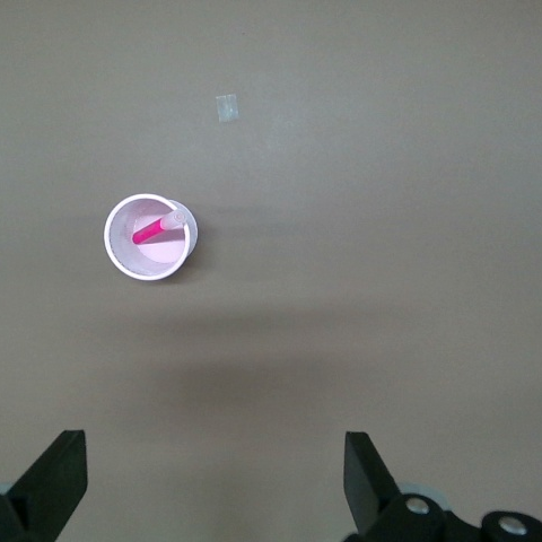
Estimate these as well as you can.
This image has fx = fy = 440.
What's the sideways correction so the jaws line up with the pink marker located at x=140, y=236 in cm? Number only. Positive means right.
-11.5
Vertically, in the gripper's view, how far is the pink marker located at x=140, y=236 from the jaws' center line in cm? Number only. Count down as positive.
-7.7
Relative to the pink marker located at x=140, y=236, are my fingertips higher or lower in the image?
lower
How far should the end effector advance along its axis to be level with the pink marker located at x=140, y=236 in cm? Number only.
36.6
